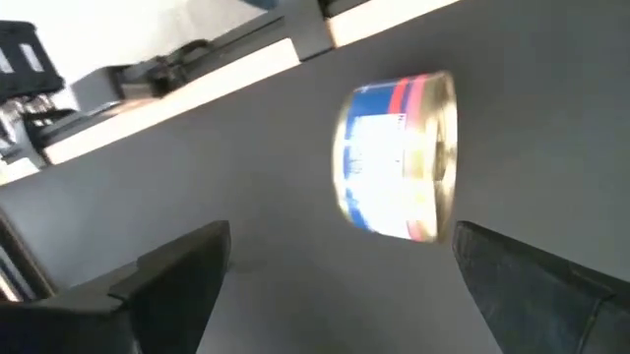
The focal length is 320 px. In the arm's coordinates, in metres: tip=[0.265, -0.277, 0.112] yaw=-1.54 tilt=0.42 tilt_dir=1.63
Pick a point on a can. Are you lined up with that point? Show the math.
Can: at (397, 155)
Going straight down, the gripper lands at: (375, 194)
Offset right in the picture: about 0.008 m
Offset up in the picture: about 0.019 m
Picture right, in the arm's axes = (cos(yaw), sin(yaw)) = (cos(-1.54), sin(-1.54)) = (0.031, -1.000)
Picture up, in the arm's axes = (-sin(yaw), cos(yaw)) = (1.000, 0.031)
Move = offset right * picture right + offset up * picture up = 0.008 * (0.031, -1.000) + 0.019 * (1.000, 0.031) = (0.019, -0.007) m
New position = tip + move = (0.265, -0.277) + (0.019, -0.007) = (0.284, -0.284) m
Length of the move = sqrt(0.019^2 + (-0.007)^2) = 0.02025 m
Lined up (within 0.02 m)? 0.02025 >= 0.02, so no
